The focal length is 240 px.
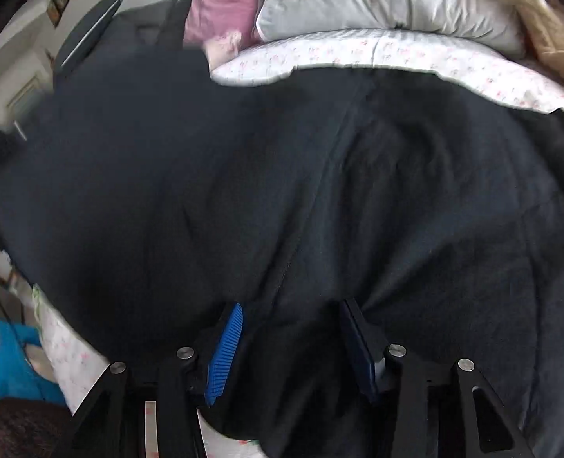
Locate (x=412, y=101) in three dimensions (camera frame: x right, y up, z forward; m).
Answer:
(0.097, 0.099, 0.146)

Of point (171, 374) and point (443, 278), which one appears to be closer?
point (171, 374)

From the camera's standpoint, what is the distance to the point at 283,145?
13.8 cm

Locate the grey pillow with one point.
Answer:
(389, 5)

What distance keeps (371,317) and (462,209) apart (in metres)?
0.077

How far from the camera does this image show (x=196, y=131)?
0.157 metres

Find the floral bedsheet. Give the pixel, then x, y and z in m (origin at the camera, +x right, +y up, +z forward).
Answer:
[389,58], at (0.155, 0.259, 0.269)

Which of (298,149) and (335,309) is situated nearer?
(335,309)

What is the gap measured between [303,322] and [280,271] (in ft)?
0.087

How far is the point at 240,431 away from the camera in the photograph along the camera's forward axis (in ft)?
0.251

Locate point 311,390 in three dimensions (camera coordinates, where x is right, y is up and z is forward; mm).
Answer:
(12, -66, 82)

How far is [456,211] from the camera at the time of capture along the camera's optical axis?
10.3 centimetres

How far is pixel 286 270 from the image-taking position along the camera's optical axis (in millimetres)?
113

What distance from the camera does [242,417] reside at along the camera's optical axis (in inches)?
3.17

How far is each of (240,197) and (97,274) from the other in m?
0.106

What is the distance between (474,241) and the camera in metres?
0.097

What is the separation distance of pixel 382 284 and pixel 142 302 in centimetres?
12.6

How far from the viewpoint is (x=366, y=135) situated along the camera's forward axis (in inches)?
5.41
